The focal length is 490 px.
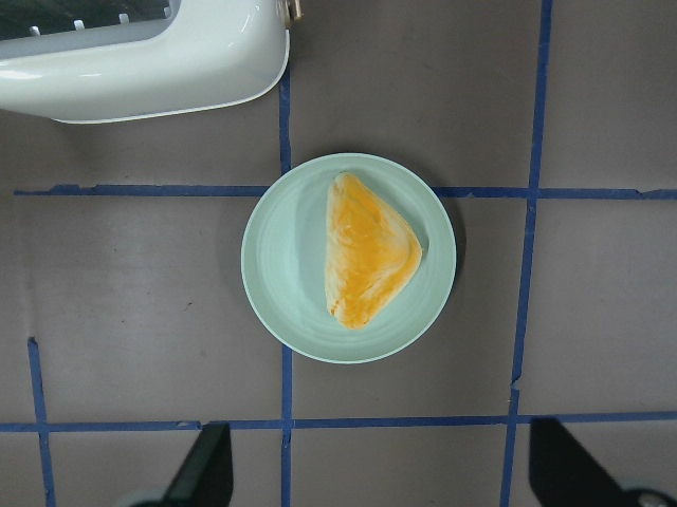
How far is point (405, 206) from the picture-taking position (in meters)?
0.462

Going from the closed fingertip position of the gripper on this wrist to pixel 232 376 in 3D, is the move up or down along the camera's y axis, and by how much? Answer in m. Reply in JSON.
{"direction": "down", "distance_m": 0.067}

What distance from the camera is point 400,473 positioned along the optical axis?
52.3 cm

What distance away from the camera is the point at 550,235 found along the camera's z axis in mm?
484

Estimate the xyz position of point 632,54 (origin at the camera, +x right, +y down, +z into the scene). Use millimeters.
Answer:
(269, -184, 456)

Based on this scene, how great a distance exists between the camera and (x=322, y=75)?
44.4 cm

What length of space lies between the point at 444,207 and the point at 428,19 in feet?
0.562

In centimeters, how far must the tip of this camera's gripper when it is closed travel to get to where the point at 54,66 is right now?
27.2

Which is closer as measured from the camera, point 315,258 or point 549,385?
point 315,258

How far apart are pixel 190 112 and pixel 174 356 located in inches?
9.28

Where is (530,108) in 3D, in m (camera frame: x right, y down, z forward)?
(0.175, -0.134, 0.460)

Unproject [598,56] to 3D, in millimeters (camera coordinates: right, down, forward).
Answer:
(236, -181, 454)

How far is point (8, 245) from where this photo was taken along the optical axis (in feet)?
1.489

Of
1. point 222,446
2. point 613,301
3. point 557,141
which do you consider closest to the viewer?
point 222,446

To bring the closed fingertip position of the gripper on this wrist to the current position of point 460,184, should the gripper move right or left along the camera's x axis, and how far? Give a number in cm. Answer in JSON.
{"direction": "right", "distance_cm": 10.0}

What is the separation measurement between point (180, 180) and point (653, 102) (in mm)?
454

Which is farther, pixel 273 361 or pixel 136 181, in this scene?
pixel 273 361

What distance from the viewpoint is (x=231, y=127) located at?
0.447 metres

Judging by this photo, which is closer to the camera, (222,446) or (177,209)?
(222,446)

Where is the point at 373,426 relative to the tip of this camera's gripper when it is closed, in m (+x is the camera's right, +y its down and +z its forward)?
(0.019, 0.124, 0.351)

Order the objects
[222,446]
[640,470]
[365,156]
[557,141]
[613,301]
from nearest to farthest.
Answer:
[222,446] → [365,156] → [557,141] → [613,301] → [640,470]

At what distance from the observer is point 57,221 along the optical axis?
452 millimetres

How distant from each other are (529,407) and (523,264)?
6.14 inches

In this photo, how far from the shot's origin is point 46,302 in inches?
18.32

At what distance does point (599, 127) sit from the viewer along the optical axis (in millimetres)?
467

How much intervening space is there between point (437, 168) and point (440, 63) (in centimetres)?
9.5

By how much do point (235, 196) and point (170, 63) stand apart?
18.1 cm
